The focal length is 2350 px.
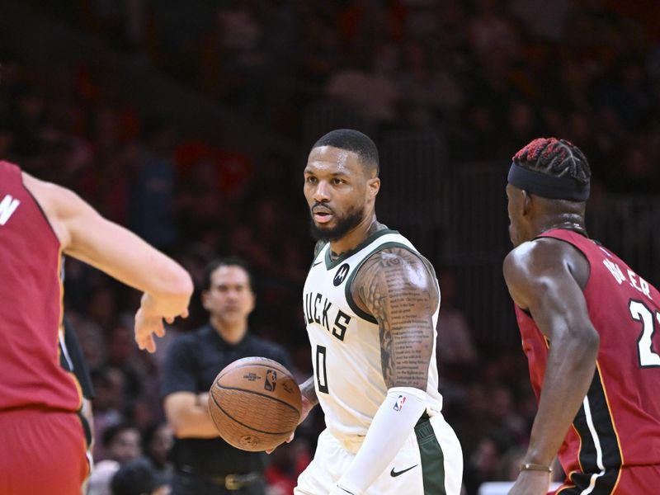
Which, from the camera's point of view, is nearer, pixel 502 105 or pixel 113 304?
pixel 113 304

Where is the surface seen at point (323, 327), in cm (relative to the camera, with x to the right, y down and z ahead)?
(-3, 34, 990)

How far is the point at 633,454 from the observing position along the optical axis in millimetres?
8383

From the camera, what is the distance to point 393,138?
26562mm

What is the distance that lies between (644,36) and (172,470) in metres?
19.0

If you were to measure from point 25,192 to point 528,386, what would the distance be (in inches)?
641

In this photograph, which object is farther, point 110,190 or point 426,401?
point 110,190

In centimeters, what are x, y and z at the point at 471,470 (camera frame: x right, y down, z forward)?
(120, 190, 1998)

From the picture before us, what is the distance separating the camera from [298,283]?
2478 cm

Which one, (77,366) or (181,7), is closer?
(77,366)

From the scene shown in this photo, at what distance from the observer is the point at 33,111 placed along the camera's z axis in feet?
77.2

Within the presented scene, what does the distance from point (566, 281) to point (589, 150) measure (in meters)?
18.6

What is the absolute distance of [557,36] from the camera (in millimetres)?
32094

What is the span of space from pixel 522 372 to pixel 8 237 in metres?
17.6

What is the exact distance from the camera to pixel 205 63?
28828mm

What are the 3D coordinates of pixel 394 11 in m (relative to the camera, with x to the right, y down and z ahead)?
(0.84, -3.04, 30.31)

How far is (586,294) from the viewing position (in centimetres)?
853

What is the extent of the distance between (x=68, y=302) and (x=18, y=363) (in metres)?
14.3

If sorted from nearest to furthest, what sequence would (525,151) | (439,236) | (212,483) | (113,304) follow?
(525,151) → (212,483) → (113,304) → (439,236)

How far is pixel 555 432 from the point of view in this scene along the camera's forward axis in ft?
26.0

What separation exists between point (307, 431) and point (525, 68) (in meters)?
10.3

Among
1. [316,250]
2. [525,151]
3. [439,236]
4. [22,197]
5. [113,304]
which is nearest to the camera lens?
[22,197]

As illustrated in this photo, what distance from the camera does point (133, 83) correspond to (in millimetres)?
28297
